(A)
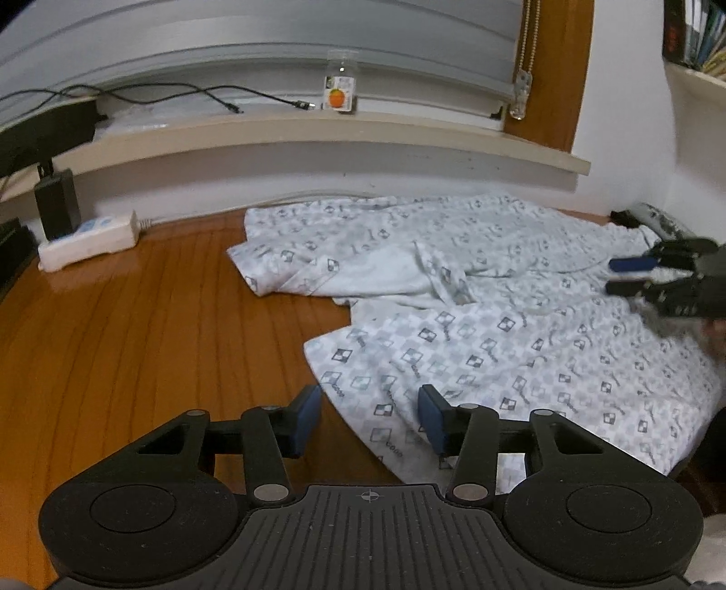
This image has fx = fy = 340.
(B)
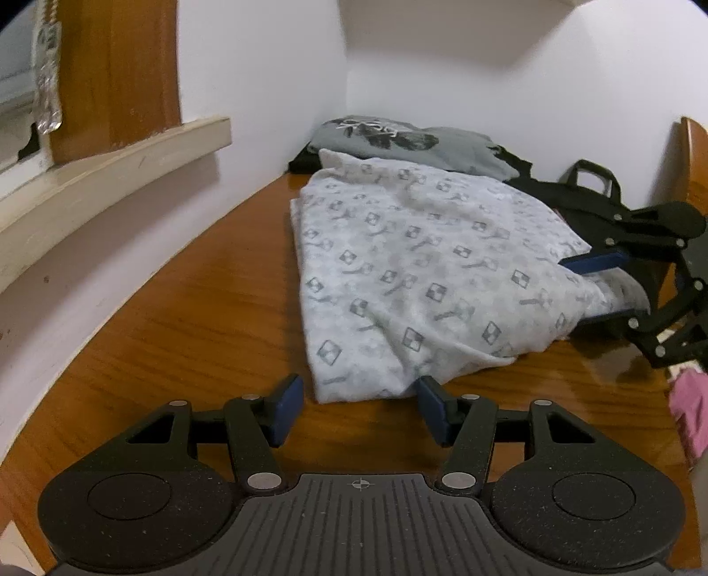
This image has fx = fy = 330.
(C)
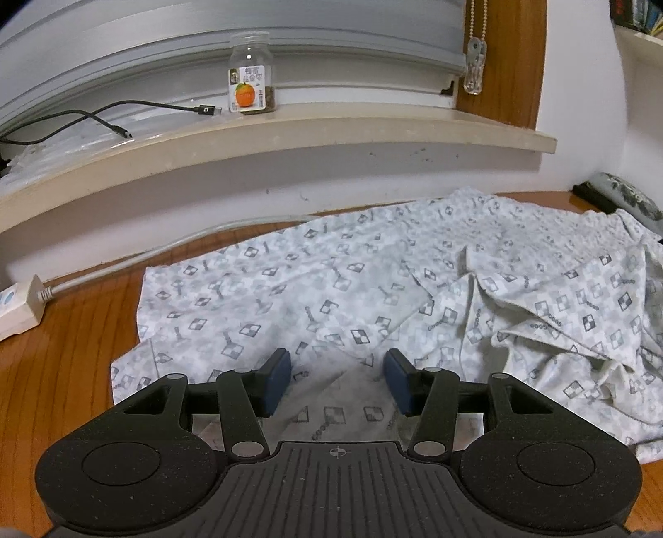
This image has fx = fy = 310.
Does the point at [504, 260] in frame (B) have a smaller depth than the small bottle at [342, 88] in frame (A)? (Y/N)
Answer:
Y
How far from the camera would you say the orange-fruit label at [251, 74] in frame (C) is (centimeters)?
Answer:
23.0 cm
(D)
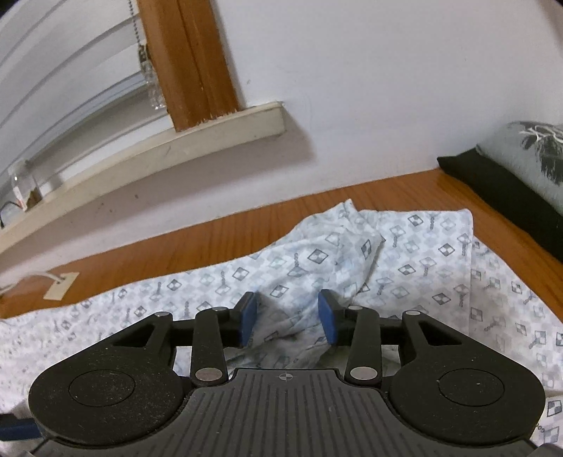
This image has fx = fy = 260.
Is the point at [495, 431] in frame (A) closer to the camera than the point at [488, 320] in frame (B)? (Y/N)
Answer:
Y
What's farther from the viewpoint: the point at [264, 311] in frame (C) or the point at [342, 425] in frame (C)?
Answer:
the point at [264, 311] in frame (C)
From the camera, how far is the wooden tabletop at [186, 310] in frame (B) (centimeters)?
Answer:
21.4 cm
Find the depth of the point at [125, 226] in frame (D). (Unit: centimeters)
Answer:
31.0 cm
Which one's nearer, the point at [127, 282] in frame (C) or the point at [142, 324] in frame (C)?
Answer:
the point at [142, 324] in frame (C)
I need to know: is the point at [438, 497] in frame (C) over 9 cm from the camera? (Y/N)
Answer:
N
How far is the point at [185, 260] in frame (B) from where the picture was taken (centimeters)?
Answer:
26.6 cm
